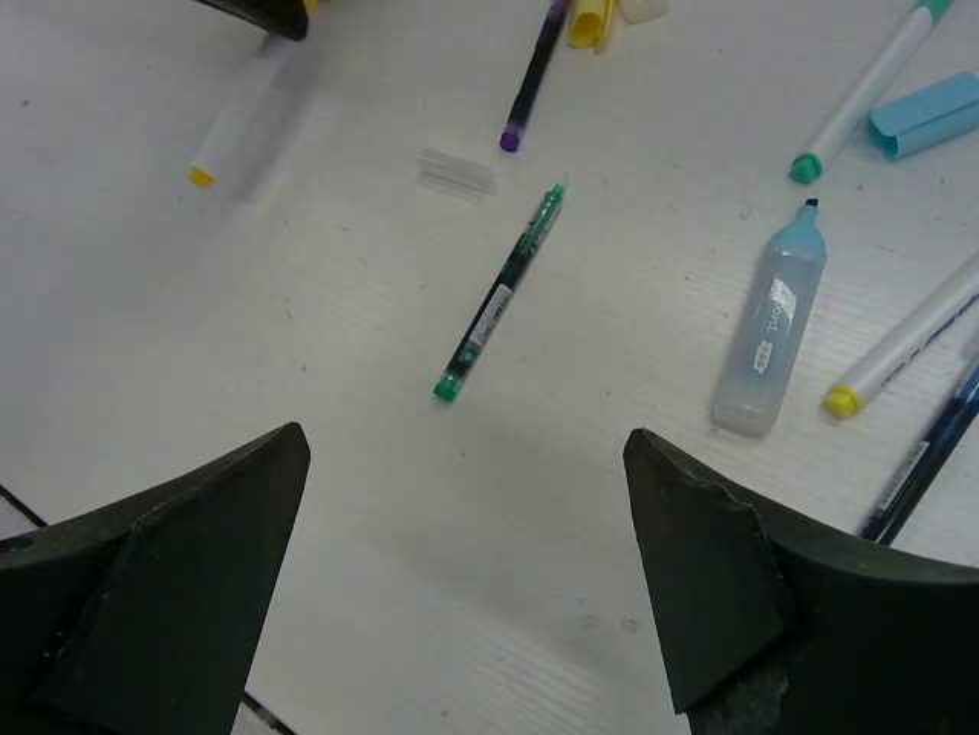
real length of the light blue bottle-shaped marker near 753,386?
104 mm.
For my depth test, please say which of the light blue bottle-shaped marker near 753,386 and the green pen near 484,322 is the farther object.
The green pen.
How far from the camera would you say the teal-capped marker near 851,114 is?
262 mm.
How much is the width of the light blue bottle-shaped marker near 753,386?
23 mm.
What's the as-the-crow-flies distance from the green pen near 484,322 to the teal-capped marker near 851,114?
187 mm.
